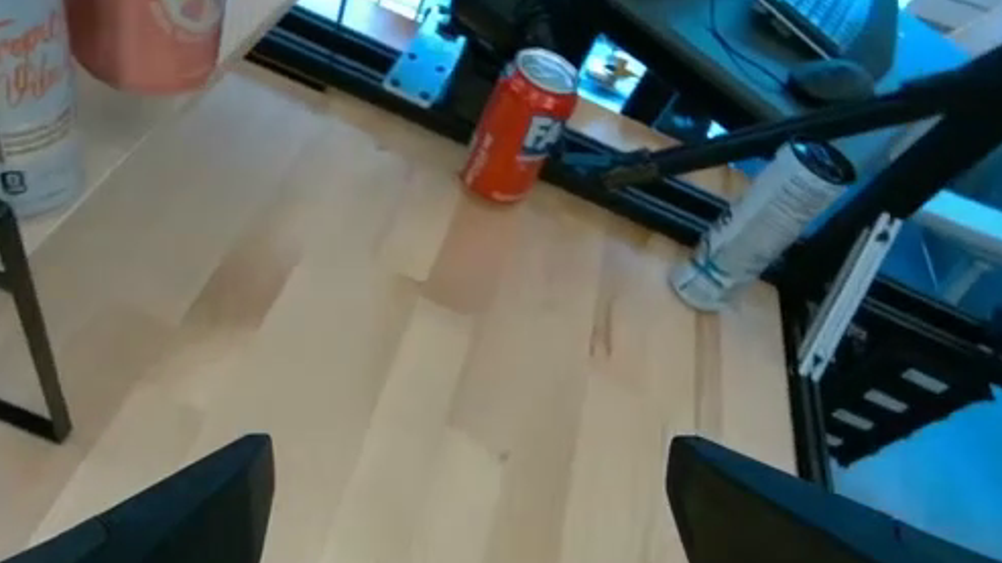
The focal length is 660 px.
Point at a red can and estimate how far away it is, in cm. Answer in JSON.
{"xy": [521, 120], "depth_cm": 51.7}
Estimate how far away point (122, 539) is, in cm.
6.9
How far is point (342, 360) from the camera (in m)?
0.449
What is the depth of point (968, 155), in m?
0.504
